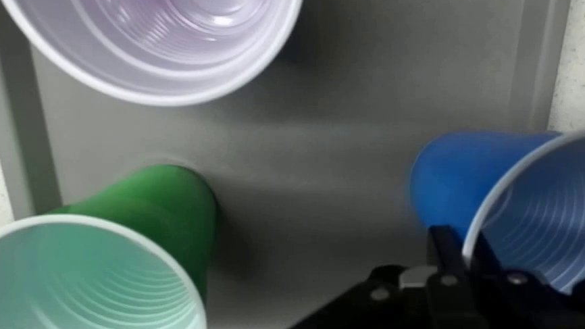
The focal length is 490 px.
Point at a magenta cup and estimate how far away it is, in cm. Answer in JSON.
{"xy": [164, 34], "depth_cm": 21.8}
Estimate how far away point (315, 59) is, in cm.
27.7
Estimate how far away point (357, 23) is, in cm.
27.2
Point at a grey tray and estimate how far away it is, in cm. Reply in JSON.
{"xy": [419, 57], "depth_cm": 28.3}
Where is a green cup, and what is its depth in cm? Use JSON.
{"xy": [80, 308], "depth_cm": 24.0}
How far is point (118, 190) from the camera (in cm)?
23.2
